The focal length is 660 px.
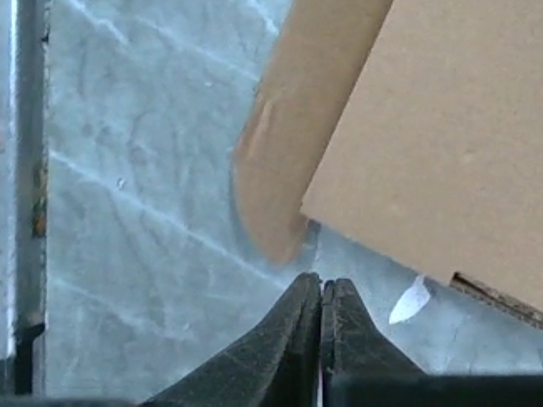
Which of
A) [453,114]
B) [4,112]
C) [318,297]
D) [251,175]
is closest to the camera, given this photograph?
[318,297]

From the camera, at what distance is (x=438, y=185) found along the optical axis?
17.5 centimetres

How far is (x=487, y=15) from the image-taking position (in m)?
0.166

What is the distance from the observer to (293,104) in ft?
0.621

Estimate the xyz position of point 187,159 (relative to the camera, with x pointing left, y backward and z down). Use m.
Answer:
(0.025, -0.203, -0.013)

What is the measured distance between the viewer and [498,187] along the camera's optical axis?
6.69 inches

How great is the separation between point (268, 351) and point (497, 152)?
99 mm

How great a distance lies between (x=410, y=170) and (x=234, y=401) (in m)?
0.111

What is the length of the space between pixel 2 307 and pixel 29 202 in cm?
3.7

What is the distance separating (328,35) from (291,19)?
0.038ft

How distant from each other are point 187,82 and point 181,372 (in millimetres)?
91

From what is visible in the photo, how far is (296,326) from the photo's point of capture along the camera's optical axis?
0.110 metres

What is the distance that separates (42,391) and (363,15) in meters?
0.165

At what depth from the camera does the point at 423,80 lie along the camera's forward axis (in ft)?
0.568

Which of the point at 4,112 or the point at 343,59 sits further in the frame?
the point at 4,112

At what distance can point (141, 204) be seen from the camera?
20.9 cm

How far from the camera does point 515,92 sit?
0.544ft

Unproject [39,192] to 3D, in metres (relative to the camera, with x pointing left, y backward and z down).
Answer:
(0.075, -0.224, -0.004)

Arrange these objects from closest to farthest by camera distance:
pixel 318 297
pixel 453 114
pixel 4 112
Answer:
pixel 318 297, pixel 453 114, pixel 4 112

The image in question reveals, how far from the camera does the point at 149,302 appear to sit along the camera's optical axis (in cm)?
21.3

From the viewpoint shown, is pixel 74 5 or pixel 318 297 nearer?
pixel 318 297

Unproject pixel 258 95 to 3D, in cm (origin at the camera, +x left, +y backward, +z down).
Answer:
(0.3, -19.3, -3.1)

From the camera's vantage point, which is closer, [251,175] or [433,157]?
[433,157]
